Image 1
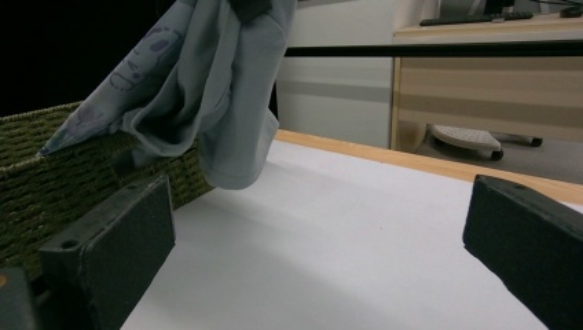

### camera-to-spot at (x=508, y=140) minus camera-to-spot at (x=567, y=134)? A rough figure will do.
663 millimeters farther.

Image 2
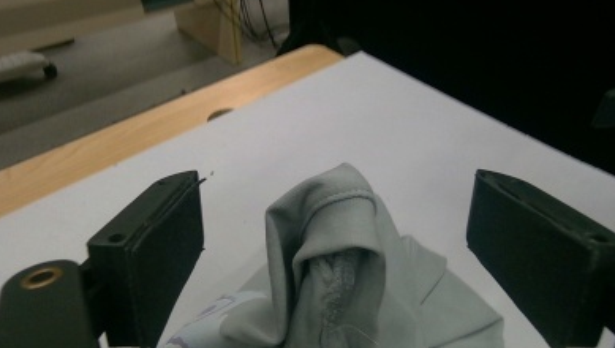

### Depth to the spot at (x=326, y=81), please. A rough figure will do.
474 millimeters.

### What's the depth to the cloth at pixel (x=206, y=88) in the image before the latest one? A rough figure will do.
236 millimeters or so.

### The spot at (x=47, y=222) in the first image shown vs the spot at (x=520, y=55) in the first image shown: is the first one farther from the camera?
Nope.

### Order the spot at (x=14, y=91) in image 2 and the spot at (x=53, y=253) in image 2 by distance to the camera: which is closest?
I'd say the spot at (x=53, y=253) in image 2.

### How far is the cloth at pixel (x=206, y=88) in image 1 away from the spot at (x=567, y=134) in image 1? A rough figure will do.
They're about 1362 millimeters apart.

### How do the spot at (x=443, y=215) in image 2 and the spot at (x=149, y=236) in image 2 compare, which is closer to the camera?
the spot at (x=149, y=236) in image 2

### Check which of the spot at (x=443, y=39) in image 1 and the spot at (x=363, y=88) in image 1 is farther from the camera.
The spot at (x=363, y=88) in image 1 is the farther one.

